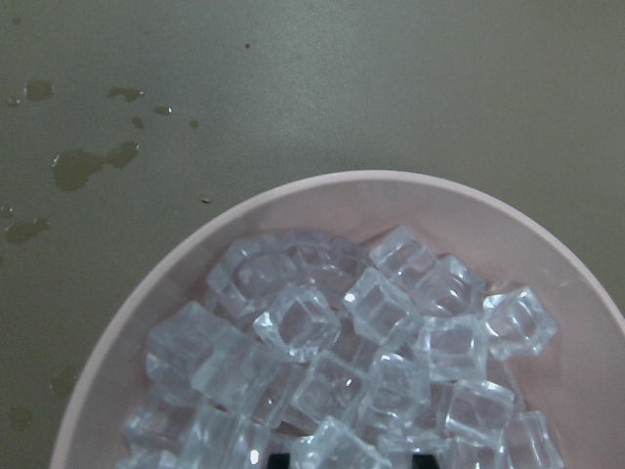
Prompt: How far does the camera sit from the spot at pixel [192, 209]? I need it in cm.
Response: Approximately 23.7 cm.

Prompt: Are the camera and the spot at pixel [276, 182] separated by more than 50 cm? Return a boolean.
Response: False

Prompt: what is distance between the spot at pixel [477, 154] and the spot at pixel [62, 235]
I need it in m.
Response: Approximately 0.238 m.

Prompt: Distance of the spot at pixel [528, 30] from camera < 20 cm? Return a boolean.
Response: False

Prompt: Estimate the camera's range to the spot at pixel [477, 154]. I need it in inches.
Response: Approximately 11.1 in.

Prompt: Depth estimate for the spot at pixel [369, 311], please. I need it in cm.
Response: Approximately 17.7 cm.

